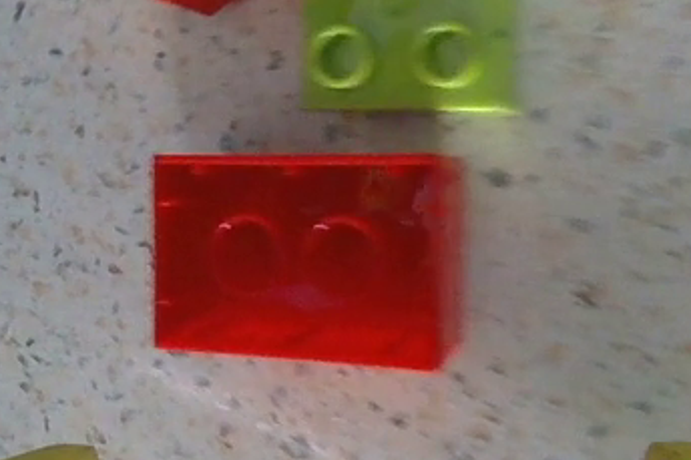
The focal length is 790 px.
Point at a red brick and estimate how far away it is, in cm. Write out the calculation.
Position in the image: (306, 260)
Edges: (307, 155), (307, 360)
Size in pixels = 360 - 155 = 205 px
Physical size ≈ 3.1 cm
Depth = focal length · physical size / size in pixels = 790 · 3.1 / 205 = 11.9 cm
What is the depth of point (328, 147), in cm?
14.2
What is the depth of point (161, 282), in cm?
12.8
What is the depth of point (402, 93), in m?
0.116
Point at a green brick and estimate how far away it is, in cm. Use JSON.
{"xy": [412, 1], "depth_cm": 11.5}
